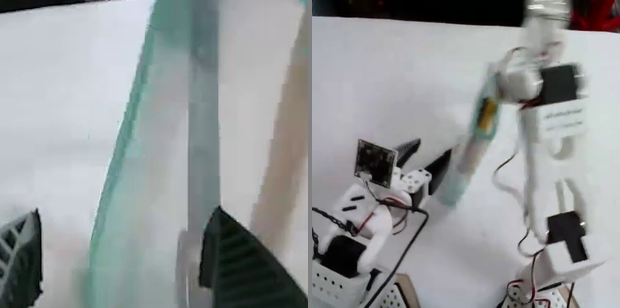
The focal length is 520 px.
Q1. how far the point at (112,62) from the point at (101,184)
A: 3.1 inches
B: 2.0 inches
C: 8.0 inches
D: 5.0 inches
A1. D

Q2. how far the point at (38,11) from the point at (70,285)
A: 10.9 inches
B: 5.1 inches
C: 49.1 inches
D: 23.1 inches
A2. A

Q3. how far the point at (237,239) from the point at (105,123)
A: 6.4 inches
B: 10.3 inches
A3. B

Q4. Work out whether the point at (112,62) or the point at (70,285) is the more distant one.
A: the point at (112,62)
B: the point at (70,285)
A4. A

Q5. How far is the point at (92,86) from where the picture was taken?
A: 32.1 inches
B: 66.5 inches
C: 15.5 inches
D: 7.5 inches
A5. C

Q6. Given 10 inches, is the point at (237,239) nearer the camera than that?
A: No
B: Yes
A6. B

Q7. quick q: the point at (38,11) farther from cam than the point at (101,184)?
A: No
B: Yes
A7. B

